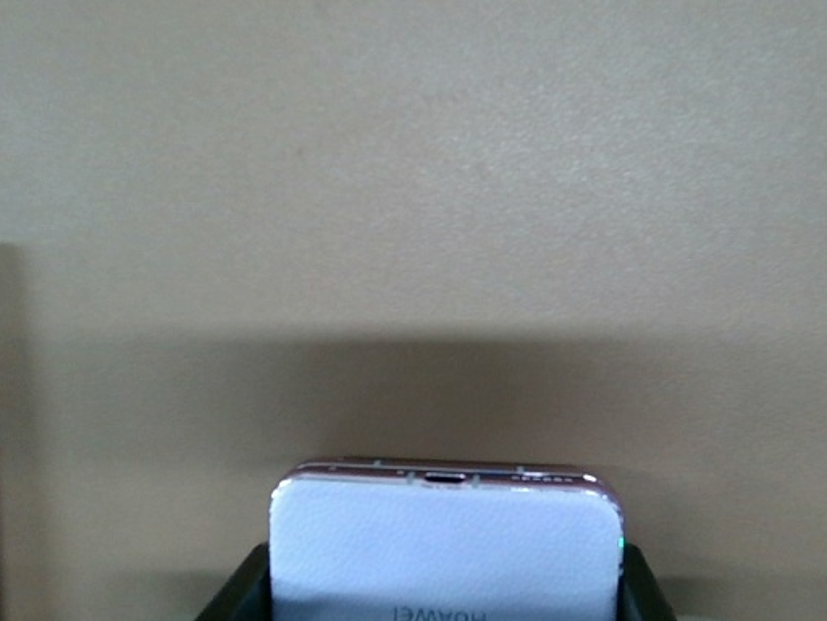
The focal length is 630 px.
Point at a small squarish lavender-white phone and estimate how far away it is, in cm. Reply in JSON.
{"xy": [451, 586], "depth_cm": 12.9}
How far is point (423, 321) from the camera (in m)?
0.14
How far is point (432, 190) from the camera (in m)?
0.14
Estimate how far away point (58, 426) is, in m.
0.15
